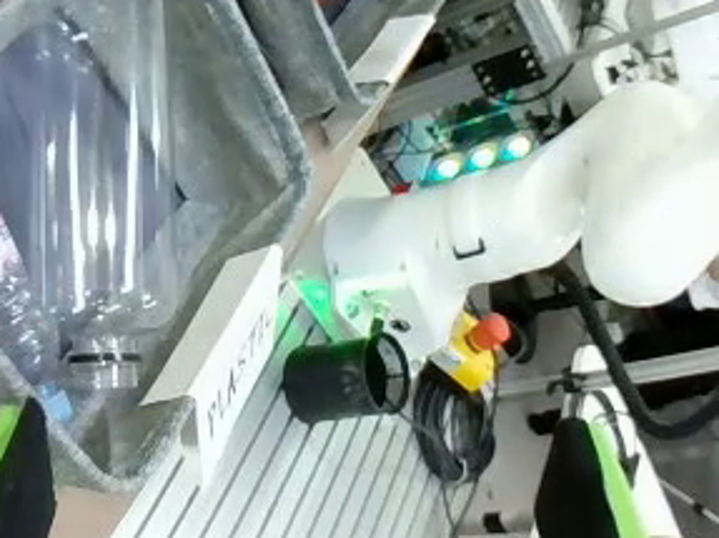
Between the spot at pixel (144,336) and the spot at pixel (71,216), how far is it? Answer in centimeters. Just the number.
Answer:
8.5
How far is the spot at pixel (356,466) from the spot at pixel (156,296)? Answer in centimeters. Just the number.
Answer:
48.8
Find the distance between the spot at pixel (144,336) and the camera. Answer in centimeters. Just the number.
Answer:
53.2
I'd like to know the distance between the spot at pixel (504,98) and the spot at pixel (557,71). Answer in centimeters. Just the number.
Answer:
19.3
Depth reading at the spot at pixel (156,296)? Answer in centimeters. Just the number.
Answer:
55.4
